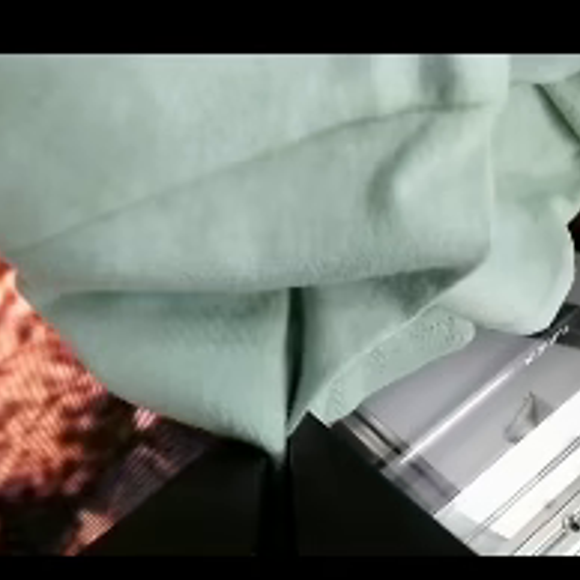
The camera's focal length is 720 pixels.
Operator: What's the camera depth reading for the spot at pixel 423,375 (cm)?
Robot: 30.7 centimeters.
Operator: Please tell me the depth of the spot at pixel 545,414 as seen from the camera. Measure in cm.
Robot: 34.6 centimeters.
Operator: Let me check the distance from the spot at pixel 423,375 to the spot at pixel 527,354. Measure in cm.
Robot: 6.7 centimeters.
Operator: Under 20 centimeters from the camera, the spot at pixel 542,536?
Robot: No.
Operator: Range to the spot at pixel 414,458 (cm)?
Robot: 32.8 centimeters.
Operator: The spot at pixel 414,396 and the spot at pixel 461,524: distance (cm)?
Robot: 8.3 centimeters.
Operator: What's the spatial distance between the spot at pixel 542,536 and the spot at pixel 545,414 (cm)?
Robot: 9.4 centimeters.
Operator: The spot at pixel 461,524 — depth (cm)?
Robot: 34.7 centimeters.
